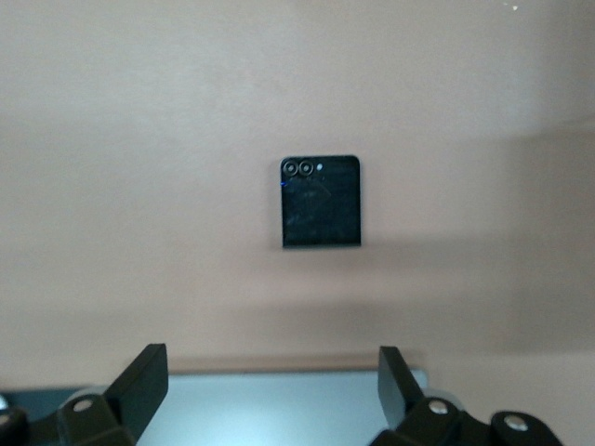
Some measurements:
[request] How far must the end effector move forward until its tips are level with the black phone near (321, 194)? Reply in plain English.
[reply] Looking down the gripper's axis, the fingertips are behind the black phone near (321, 194) by 17.4 cm.
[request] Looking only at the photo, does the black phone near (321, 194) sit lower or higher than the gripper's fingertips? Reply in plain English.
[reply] In the photo, the black phone near (321, 194) appears higher than the gripper's fingertips.
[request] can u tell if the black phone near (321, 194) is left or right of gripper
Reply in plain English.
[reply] For alignment with the black phone near (321, 194), the direction of travel is right.
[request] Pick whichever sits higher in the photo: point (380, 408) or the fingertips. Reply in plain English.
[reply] The fingertips are higher in the photo.
